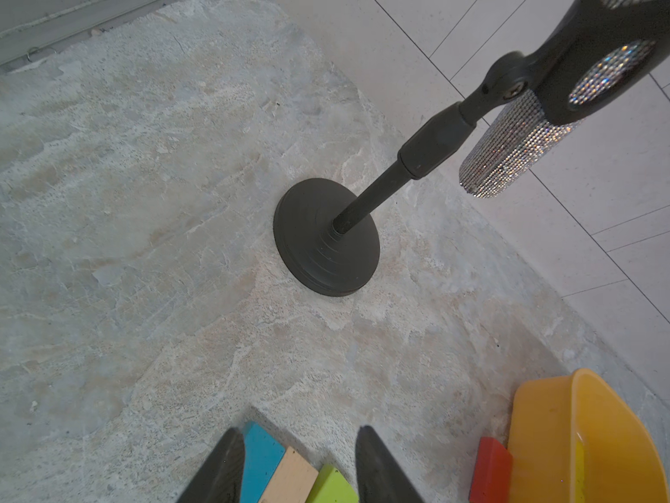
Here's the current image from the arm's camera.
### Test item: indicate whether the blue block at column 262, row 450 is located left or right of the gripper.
left

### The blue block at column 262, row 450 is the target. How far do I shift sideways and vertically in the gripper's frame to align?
2.5 centimetres to the left and 9.4 centimetres down

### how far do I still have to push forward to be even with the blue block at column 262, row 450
approximately 5.7 centimetres

